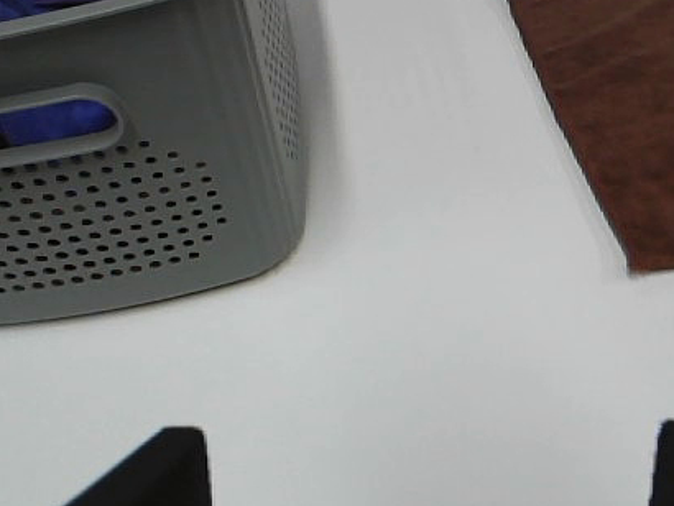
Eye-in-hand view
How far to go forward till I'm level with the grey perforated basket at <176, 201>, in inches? 11.5 in
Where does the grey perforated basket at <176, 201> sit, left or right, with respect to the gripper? left
